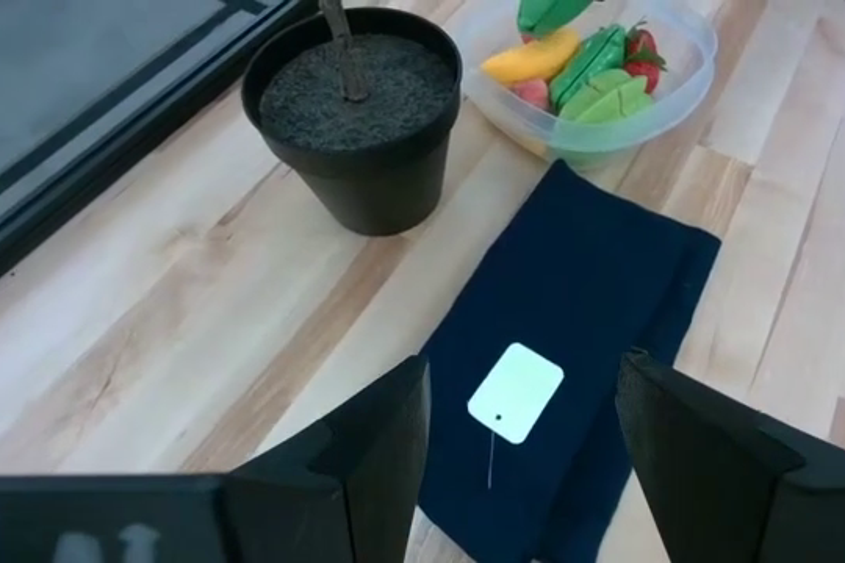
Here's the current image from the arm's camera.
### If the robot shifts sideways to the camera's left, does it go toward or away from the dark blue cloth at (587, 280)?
away from

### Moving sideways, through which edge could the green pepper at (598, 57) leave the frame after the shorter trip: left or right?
right

